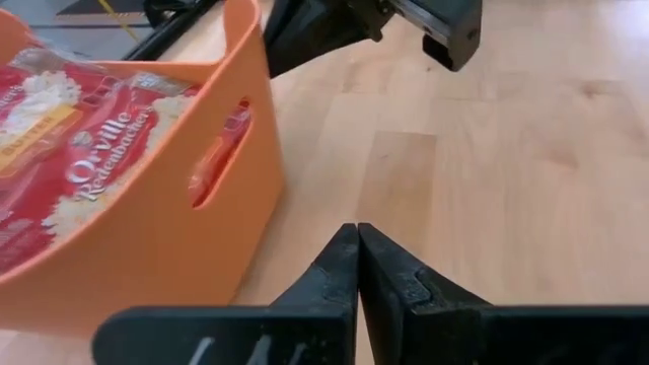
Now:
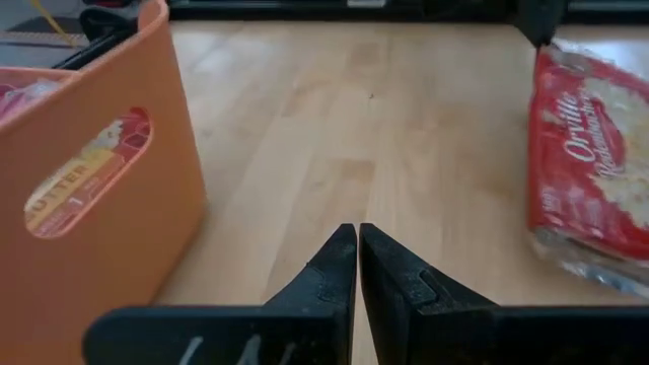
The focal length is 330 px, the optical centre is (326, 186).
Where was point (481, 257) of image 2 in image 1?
[544, 225]
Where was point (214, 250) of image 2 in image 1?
[295, 219]
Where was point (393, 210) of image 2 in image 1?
[457, 181]
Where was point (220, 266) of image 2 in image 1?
[302, 232]
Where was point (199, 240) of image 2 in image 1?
[281, 210]
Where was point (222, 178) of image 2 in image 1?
[294, 154]
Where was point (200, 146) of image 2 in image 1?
hidden
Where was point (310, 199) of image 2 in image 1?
[377, 172]
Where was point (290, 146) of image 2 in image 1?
[353, 121]
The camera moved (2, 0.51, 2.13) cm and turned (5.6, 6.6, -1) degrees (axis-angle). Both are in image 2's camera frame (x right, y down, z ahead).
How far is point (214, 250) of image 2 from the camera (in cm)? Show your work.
Same point in image 1: (295, 219)
Lens distortion: small
Corrected for the turn = (295, 219) rotated by (-5.6, -6.6, 1) degrees = (254, 252)
Parallax in x = 254 - 214 = 40 px
Pixels from centre = 254 - 326 = -72 px
Depth = (focal length × move right - pixels from centre × move ahead) / parallax = (330 × 2 - (-72) × 2.13) / 40 = (660 - (-153.36)) / 40 = 813.36 / 40 = 20.3 cm
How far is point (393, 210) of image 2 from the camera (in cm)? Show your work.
Same point in image 1: (457, 181)
Lens distortion: small
Corrected for the turn = (457, 181) rotated by (-5.6, -6.6, 1) degrees = (415, 215)
Parallax in x = 415 - 393 = 22 px
Pixels from centre = 415 - 326 = 89 px
Depth = (focal length × move right - pixels from centre × move ahead) / parallax = (330 × 2 - 89 × 2.13) / 22 = (660 - 189.57) / 22 = 470.43 / 22 = 21.4 cm
